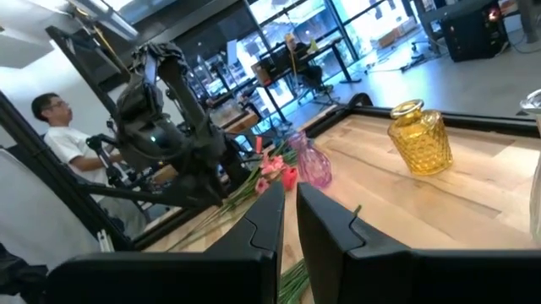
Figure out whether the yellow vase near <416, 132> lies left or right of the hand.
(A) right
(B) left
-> A
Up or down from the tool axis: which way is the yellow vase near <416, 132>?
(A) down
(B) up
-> A
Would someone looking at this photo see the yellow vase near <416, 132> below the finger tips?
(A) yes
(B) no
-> B
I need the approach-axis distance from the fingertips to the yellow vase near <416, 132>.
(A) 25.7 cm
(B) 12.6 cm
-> A
